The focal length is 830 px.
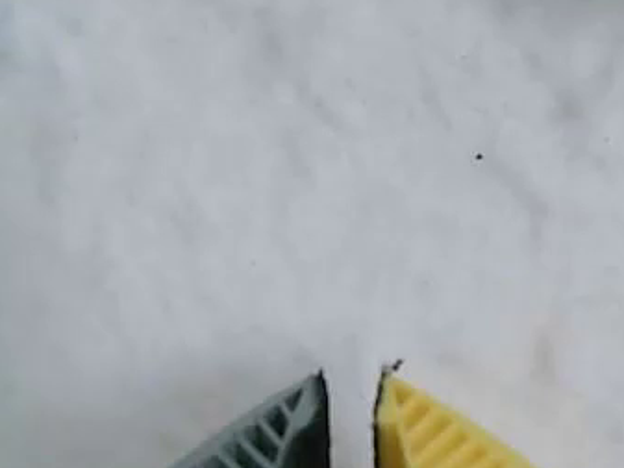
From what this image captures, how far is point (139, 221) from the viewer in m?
0.157

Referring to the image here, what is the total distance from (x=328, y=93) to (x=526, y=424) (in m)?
0.068

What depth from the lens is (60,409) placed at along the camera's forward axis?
152 mm

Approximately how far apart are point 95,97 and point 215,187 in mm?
30

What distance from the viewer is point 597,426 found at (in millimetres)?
133

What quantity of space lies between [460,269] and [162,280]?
54 millimetres

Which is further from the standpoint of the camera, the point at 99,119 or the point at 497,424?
the point at 99,119

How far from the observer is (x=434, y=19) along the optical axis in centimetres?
15.2

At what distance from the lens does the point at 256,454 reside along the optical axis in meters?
0.109

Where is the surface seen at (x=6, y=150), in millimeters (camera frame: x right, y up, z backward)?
(-57, 16, -165)

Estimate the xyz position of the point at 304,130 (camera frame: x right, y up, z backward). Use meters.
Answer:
(-0.001, 0.019, -0.153)

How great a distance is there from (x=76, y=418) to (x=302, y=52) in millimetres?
77

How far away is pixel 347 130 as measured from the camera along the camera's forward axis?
0.498ft

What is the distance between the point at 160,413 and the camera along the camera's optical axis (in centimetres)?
14.8

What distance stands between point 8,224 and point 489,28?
96 millimetres

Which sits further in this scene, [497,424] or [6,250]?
[6,250]

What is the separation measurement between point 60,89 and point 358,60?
0.188 ft

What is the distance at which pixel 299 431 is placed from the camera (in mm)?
114

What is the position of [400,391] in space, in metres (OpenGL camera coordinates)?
(0.013, -0.024, -0.123)

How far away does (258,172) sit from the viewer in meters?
0.154

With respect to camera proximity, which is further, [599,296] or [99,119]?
[99,119]
